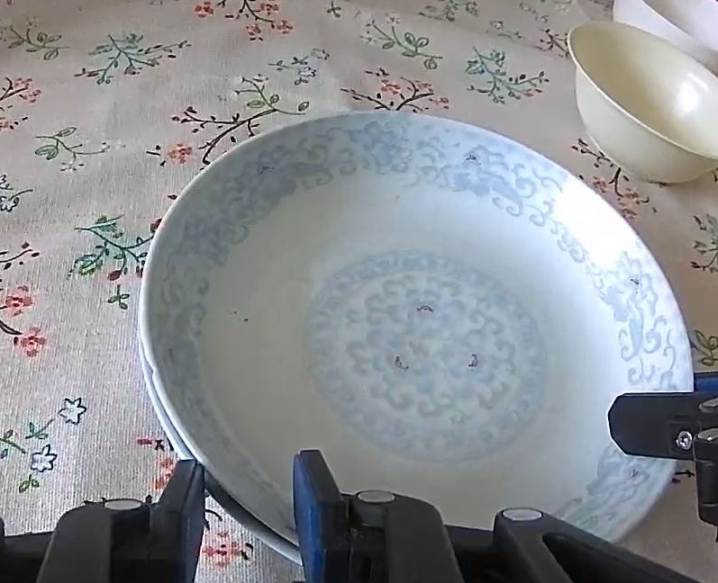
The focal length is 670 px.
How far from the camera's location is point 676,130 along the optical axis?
1.160ft

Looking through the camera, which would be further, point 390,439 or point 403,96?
point 403,96

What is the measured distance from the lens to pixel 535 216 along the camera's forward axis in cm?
23.9

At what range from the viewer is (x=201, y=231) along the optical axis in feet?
0.640

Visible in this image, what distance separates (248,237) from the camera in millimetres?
211

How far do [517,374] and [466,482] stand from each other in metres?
0.044

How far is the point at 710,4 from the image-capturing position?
1.365ft

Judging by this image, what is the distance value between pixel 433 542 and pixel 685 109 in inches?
13.64

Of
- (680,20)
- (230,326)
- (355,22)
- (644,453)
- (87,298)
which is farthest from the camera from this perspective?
(680,20)

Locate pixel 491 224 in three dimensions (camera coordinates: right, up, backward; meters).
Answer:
(0.048, 0.024, -0.241)

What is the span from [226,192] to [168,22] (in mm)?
175

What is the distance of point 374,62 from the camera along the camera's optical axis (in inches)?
13.28

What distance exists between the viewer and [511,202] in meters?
0.241

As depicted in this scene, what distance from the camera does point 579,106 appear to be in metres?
0.323

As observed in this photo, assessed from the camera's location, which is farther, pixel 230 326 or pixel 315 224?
pixel 315 224

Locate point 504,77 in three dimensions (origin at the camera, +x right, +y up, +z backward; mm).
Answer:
(84, 118, -357)

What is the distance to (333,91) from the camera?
311 millimetres

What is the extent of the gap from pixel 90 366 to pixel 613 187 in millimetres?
255

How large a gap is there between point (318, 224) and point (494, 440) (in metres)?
0.091

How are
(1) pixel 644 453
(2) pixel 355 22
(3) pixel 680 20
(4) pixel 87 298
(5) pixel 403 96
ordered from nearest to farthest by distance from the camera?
(1) pixel 644 453, (4) pixel 87 298, (5) pixel 403 96, (2) pixel 355 22, (3) pixel 680 20

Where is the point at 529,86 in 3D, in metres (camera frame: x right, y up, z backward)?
(0.098, 0.114, -0.358)

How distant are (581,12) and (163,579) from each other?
0.464 meters

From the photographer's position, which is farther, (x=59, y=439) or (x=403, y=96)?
(x=403, y=96)
